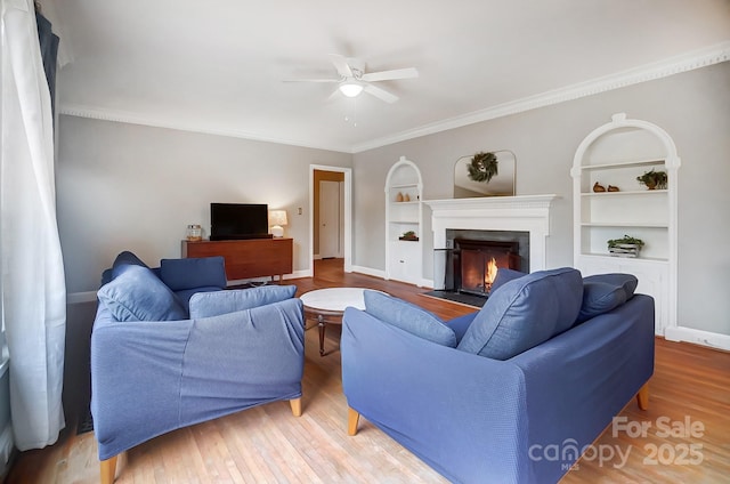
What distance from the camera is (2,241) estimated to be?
1.60 m

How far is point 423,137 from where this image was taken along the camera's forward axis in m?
5.75

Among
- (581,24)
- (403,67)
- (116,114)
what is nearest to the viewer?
(581,24)

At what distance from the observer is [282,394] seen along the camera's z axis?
6.63 ft

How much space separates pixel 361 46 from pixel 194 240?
12.7 ft

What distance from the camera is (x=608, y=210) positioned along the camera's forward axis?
398cm

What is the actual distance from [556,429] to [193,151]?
583 centimetres

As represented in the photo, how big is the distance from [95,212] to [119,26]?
10.1 feet

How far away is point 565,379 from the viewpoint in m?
1.27

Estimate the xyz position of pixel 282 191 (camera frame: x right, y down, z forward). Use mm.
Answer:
(-1498, -920, 6414)

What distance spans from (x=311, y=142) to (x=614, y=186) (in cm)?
475

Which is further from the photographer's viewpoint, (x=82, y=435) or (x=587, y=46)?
(x=587, y=46)

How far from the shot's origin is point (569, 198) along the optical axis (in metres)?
4.06

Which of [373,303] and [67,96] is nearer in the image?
[373,303]

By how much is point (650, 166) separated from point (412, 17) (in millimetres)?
2933

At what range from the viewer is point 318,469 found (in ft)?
5.36

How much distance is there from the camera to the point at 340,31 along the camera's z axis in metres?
2.76

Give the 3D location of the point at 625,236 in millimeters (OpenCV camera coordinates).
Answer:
(2821, -56, 3832)

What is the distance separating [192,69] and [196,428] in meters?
3.20

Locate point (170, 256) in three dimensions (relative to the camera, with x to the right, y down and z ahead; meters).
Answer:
(-2.97, 0.22, 5.41)

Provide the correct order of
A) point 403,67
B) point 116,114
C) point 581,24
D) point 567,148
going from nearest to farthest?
point 581,24, point 403,67, point 567,148, point 116,114

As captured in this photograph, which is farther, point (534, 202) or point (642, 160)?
point (534, 202)

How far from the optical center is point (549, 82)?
12.5 ft
